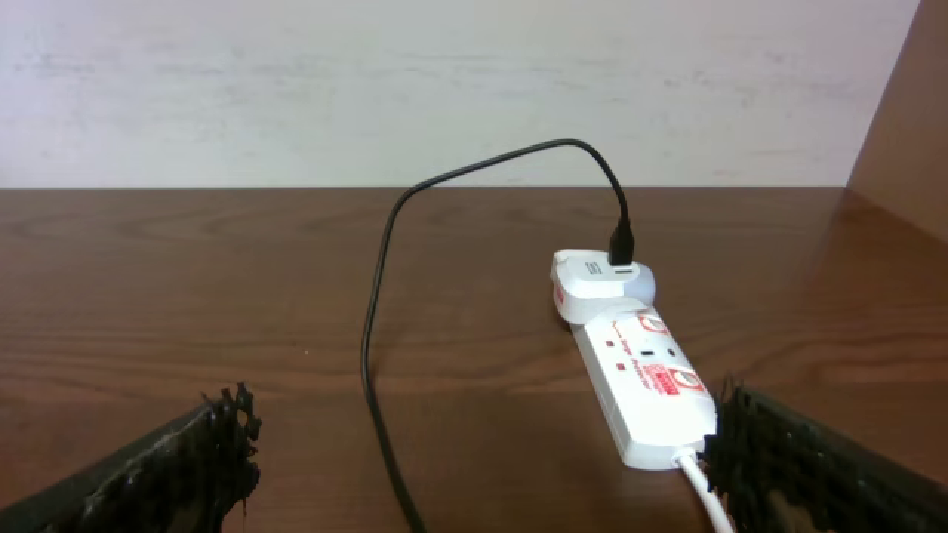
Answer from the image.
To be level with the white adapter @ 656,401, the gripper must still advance 0.153 metres.
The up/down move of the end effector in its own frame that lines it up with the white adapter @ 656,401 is 0.121 metres down.
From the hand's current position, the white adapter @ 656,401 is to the right.
